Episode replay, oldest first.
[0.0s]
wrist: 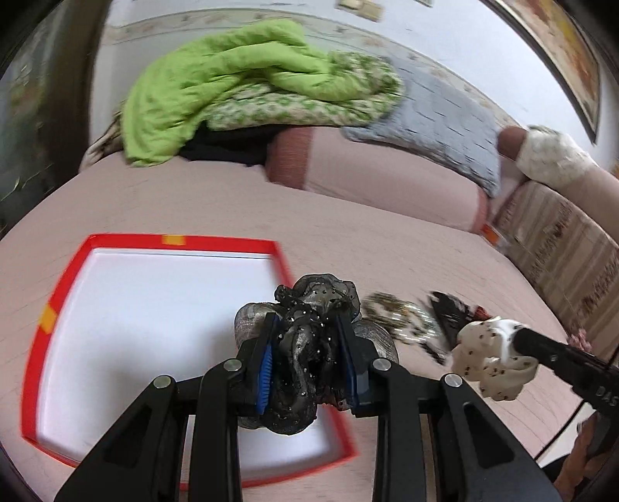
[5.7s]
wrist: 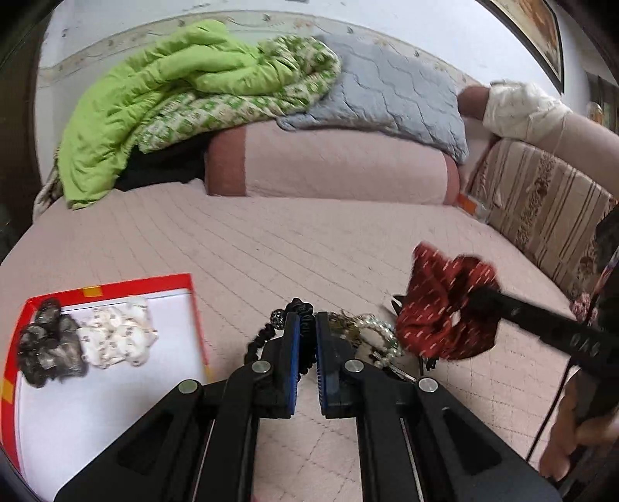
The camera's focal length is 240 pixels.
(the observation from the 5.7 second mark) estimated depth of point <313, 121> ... 52 centimeters
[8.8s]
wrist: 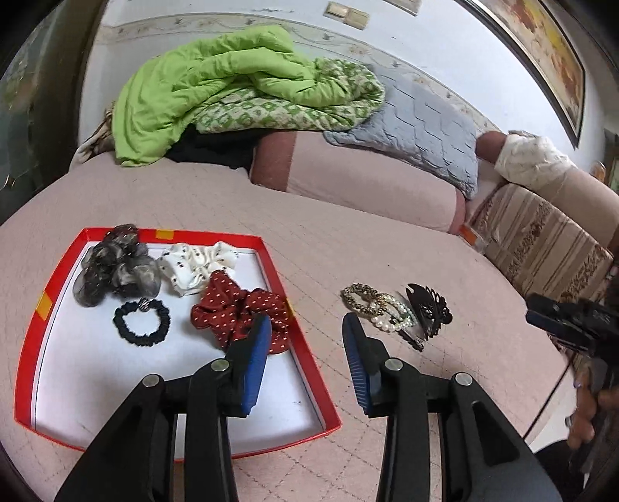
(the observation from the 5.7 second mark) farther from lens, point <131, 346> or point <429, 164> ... point <429, 164>
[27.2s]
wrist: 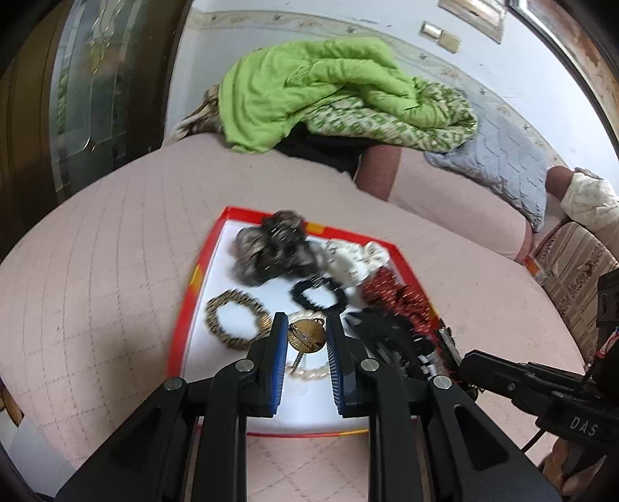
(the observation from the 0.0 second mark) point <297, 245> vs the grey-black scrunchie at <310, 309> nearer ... the grey-black scrunchie at <310, 309>
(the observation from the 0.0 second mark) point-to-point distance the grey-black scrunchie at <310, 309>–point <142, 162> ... 58 centimeters
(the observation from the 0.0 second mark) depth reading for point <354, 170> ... 61 centimeters
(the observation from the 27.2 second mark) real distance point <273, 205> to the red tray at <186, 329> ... 29 centimeters
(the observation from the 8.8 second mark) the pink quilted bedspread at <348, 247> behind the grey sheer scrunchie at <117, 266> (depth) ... 28 centimeters
